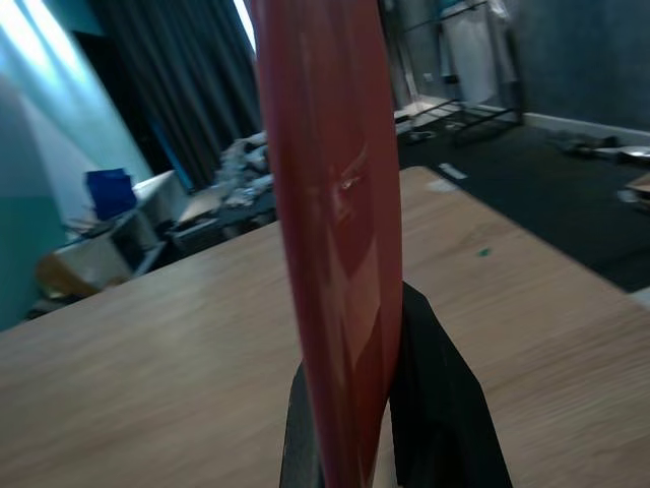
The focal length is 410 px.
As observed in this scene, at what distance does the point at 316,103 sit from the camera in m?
0.068

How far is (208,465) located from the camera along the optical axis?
12.18 inches

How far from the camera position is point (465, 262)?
421 mm

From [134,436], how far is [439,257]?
1.129 feet

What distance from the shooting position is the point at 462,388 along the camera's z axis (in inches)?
2.70

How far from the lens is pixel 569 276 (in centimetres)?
34.1

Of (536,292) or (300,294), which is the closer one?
(300,294)

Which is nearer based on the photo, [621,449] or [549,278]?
[621,449]

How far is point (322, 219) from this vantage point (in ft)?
0.222

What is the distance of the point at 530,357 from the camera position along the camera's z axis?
28.1cm

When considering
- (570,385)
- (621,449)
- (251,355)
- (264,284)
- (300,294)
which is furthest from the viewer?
(264,284)

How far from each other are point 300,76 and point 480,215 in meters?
0.472

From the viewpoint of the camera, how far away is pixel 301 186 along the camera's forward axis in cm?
6.7

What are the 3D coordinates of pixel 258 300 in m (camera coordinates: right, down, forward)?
(-0.083, 0.073, 0.521)

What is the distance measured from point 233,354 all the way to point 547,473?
1.007ft

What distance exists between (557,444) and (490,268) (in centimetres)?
19.5

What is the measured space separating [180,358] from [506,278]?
35.5 centimetres

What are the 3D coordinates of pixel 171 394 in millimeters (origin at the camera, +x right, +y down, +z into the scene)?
(-153, 152, 414)

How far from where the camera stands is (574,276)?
33.9 cm

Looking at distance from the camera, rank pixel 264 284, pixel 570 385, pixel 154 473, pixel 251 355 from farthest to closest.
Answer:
pixel 264 284
pixel 251 355
pixel 154 473
pixel 570 385

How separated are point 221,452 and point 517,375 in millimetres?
222

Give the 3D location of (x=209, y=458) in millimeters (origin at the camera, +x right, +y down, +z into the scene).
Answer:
(-87, 164, 316)
